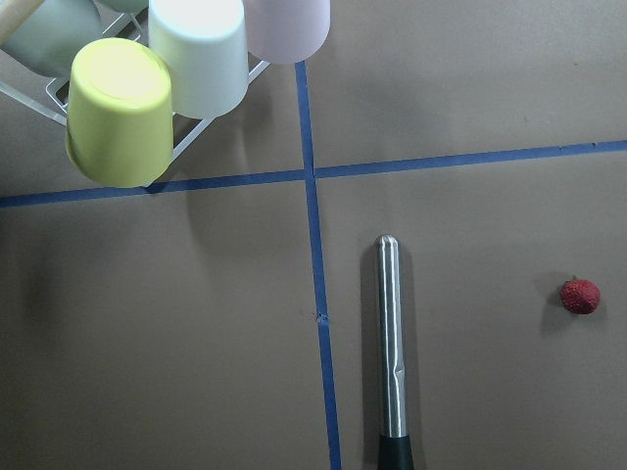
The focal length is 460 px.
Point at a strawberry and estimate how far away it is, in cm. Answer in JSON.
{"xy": [579, 295], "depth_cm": 38.4}
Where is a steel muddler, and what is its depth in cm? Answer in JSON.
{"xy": [389, 333], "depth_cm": 39.4}
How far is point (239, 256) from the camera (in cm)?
41.9
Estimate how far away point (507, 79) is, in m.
0.425
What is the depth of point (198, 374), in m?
0.413
